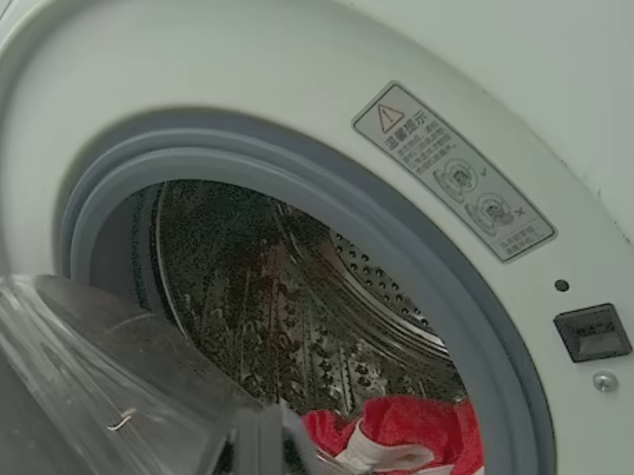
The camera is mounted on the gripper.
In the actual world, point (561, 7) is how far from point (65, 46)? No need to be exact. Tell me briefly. roughly 226 mm
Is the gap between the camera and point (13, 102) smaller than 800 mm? yes
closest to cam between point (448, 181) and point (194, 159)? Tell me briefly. Should be point (448, 181).
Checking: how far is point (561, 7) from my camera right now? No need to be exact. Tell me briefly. Roughly 196 mm from the viewpoint.
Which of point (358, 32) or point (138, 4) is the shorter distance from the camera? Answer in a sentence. Point (358, 32) is closest.
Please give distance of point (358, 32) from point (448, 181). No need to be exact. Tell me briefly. About 62 mm apart.
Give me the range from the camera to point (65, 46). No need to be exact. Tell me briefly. About 324 mm from the camera.
